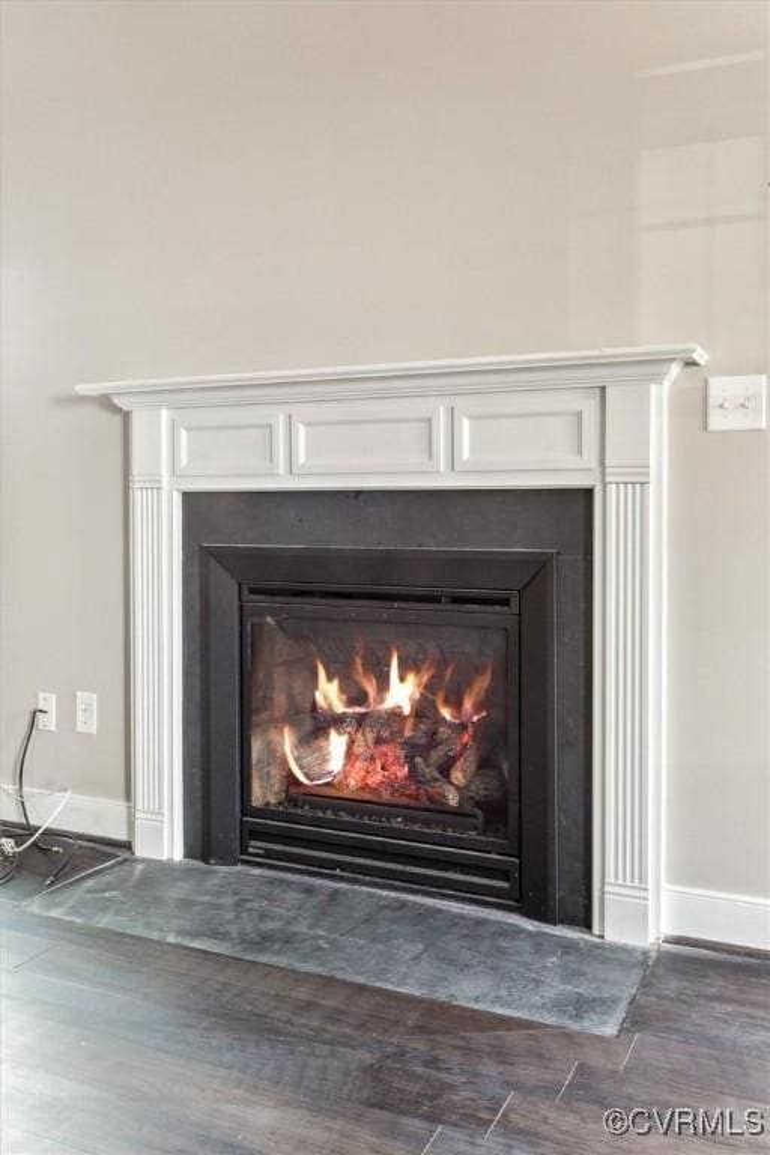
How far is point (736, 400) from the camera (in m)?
2.365
